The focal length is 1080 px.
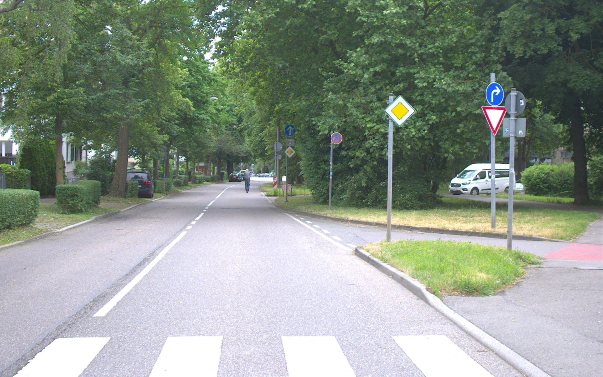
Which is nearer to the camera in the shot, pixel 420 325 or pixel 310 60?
pixel 420 325

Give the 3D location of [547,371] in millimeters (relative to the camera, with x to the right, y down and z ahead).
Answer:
(1908, 1428, 8272)

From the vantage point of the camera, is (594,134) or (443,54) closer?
(443,54)

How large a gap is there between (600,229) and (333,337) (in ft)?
62.4

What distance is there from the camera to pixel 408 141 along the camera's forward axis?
4393 cm

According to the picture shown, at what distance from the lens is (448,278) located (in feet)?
44.2

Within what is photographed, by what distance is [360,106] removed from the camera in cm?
3913

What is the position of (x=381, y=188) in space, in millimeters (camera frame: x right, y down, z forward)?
(3141, 167, 41420)

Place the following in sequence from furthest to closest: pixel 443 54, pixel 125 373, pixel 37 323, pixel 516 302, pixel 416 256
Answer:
pixel 443 54, pixel 416 256, pixel 516 302, pixel 37 323, pixel 125 373

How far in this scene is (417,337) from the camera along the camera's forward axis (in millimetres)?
9996

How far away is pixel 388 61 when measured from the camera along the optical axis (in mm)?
39712

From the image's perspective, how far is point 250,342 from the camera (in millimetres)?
9619

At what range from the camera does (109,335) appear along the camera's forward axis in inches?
394

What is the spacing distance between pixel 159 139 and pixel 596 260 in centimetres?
4282

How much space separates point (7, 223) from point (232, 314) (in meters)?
15.0

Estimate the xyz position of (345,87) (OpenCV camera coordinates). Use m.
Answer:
(1.84, -3.84, 42.60)

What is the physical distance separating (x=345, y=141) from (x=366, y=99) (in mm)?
3767

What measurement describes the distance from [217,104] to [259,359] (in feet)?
217

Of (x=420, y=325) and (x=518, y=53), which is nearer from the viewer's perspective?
(x=420, y=325)

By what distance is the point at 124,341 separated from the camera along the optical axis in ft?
31.7

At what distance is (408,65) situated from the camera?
39212 mm

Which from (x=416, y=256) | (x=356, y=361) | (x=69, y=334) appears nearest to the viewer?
(x=356, y=361)

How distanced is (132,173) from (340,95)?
50.1ft
